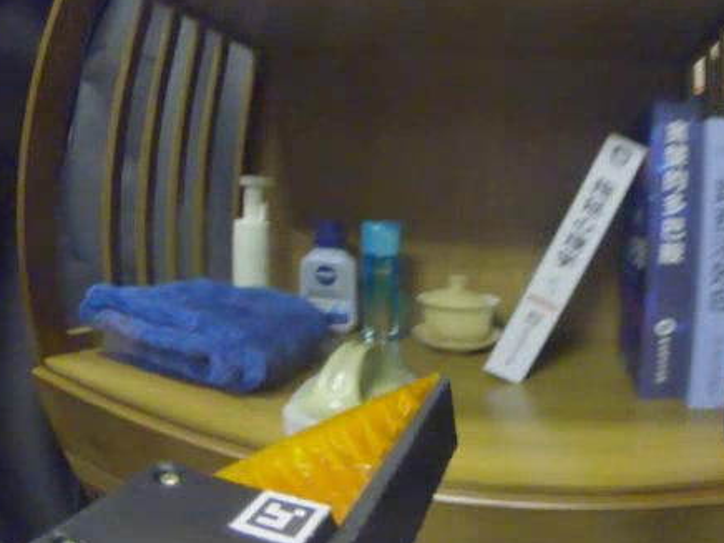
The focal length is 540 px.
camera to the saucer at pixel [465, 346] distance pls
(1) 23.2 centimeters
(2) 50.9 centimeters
2
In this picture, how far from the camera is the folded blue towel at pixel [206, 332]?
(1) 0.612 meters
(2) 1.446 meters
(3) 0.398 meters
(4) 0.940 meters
3
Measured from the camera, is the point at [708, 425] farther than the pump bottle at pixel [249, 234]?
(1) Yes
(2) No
2
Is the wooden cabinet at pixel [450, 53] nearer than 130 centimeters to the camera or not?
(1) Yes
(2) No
1
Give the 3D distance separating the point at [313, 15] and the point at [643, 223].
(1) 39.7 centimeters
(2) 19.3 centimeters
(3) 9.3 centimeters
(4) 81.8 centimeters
1
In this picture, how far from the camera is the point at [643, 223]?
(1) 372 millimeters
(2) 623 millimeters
1
